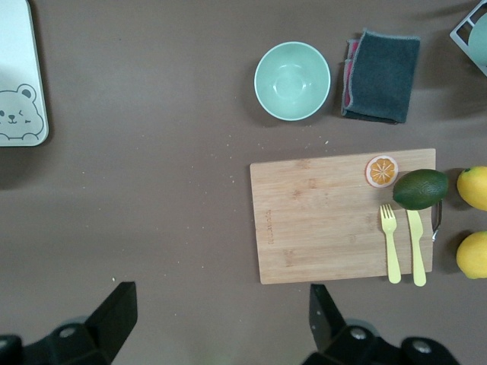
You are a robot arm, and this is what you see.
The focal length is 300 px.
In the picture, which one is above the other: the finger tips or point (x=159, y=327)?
The finger tips
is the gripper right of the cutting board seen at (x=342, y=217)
No
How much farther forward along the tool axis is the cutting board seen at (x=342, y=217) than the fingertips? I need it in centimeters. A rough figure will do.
37 cm
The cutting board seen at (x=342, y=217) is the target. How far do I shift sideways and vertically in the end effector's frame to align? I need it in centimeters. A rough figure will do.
19 cm right and 5 cm down
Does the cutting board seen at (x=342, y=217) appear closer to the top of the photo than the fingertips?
Yes
